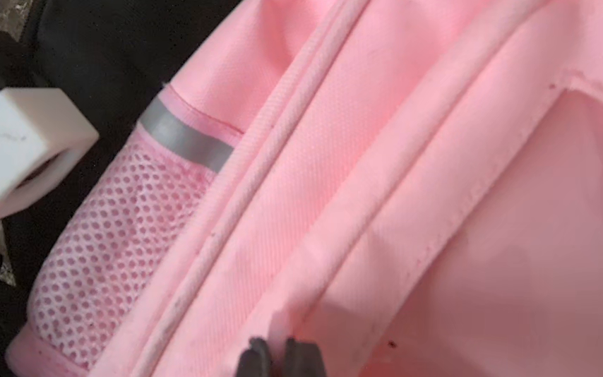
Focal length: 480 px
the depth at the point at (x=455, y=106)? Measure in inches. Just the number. 3.9
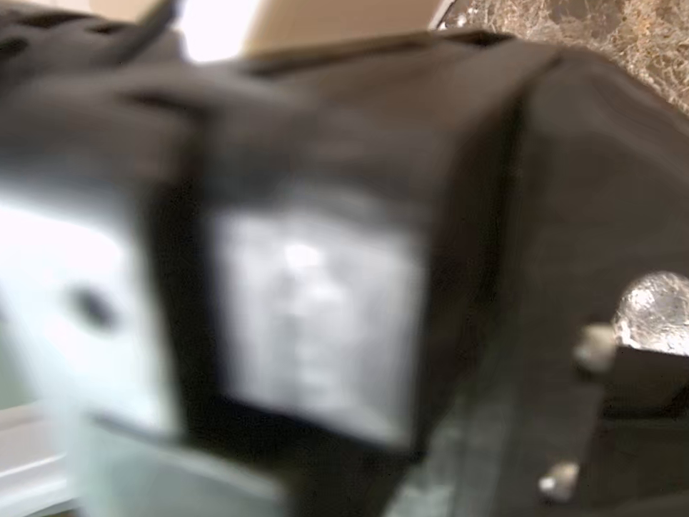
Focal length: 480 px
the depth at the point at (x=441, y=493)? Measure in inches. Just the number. 2.5
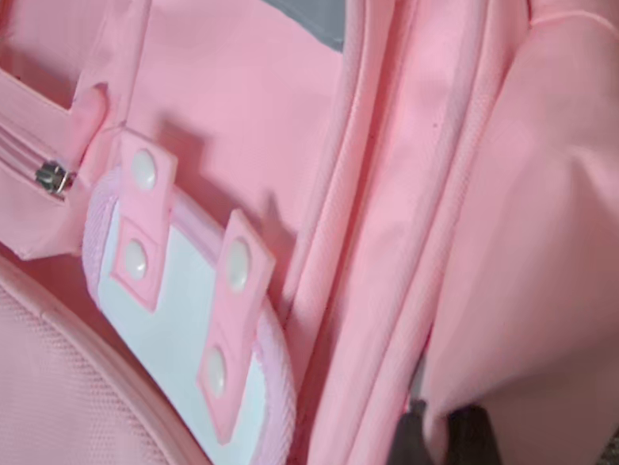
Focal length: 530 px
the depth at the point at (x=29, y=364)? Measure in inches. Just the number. 9.3
